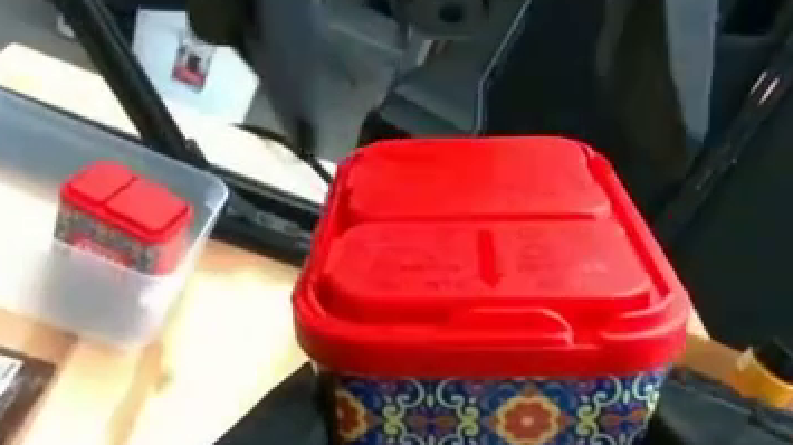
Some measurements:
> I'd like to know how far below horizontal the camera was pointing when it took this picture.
Approximately 29°.
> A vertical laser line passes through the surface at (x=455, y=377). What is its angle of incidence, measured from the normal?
Approximately 89°.
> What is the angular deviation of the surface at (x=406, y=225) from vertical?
Approximately 65°.
